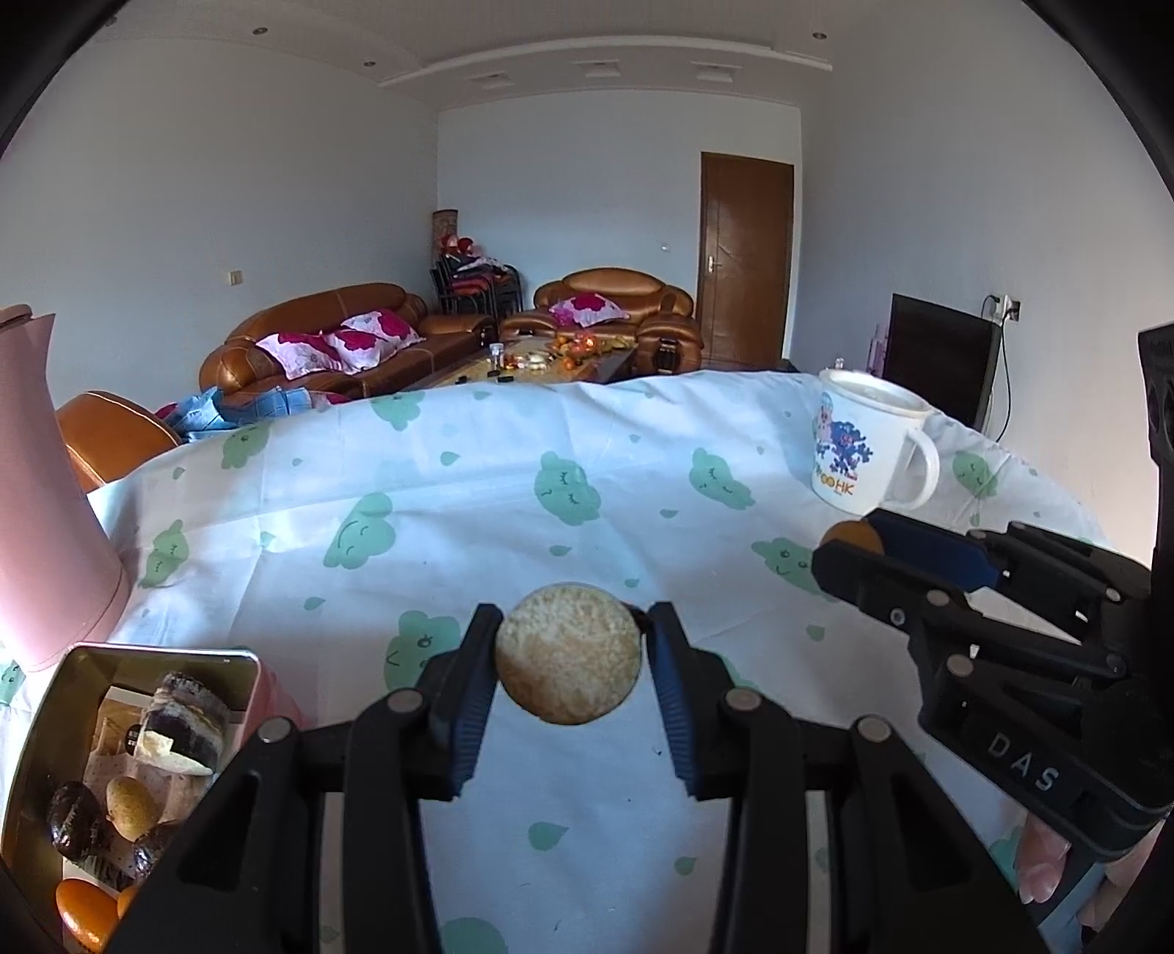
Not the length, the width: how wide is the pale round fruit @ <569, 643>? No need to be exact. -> approximately 3 centimetres
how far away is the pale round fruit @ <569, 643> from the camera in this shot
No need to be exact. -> approximately 10 centimetres
